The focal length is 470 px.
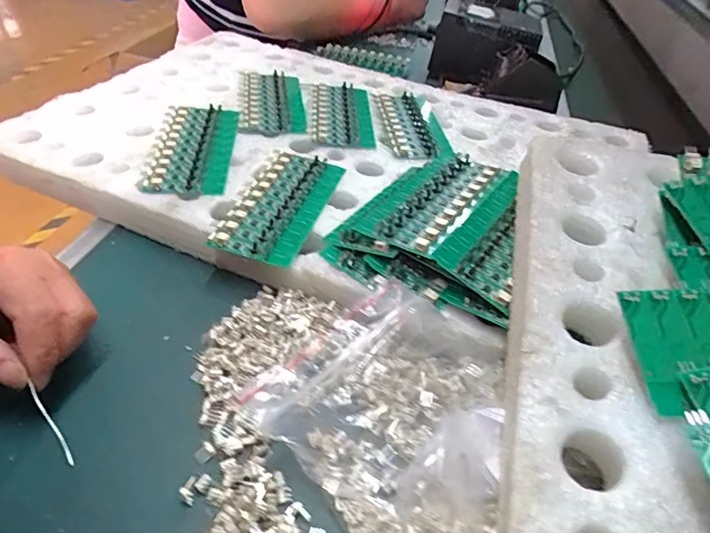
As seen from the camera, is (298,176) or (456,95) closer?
(298,176)

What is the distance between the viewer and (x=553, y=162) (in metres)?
0.333

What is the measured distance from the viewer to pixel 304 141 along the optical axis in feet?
1.495

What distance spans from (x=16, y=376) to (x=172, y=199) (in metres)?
0.166

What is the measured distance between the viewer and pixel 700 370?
21.3 cm

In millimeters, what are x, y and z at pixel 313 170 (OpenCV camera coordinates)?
(-36, -83, 409)

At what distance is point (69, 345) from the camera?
261mm

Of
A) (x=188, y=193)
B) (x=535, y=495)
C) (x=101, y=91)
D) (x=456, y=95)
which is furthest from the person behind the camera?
(x=456, y=95)

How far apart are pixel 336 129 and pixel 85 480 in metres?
0.359

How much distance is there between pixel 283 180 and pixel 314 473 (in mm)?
237

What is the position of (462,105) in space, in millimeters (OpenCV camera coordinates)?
(127, -192, 561)

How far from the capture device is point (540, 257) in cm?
27.1

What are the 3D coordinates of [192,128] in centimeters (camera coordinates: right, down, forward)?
(-15.1, -12.8, 43.9)

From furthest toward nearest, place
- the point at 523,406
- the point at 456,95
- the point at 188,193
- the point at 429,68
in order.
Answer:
the point at 429,68 → the point at 456,95 → the point at 188,193 → the point at 523,406

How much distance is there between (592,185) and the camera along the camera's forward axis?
0.319m

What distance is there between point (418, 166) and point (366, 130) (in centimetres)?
8.6

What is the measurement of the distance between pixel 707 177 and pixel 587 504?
0.714ft

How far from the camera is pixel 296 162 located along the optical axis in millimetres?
418

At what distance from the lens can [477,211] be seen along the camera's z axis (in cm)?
34.5

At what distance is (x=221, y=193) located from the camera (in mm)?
381

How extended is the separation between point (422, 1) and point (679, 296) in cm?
78.9

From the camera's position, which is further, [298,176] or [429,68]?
[429,68]
